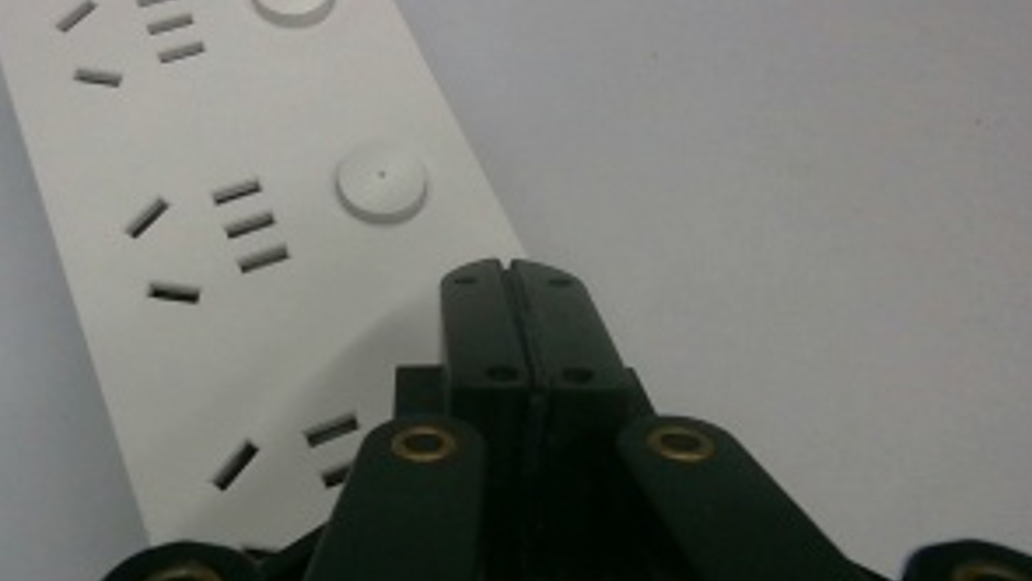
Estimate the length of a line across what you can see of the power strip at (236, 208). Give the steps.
Physical span ≈ 6.8 cm
Opposite edges: (63, 263), (463, 138)
Span in the image = sqrt((463 - 63)^2 + (263 - 138)^2) = 419 px
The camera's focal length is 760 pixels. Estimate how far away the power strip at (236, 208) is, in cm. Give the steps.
Depth = focal length * physical span / span in the image = 760 * 6.8 / 419 = 12.3 cm
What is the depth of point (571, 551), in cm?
8.6
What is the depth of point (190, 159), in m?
0.123
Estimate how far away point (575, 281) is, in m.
0.103
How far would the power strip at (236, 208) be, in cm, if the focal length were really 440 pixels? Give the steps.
Depth = focal length * physical span / span in the image = 440 * 6.8 / 419 = 7.1 cm
